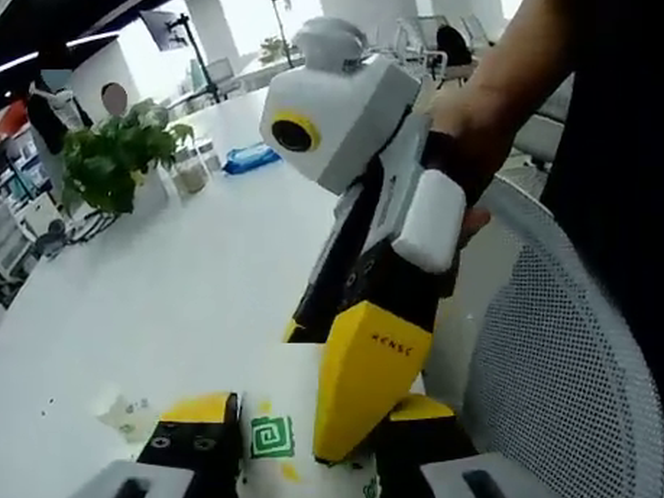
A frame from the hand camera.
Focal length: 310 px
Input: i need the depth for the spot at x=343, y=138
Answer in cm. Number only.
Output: 14.2
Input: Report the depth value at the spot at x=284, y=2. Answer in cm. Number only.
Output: 218.4
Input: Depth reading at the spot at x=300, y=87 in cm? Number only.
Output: 13.5
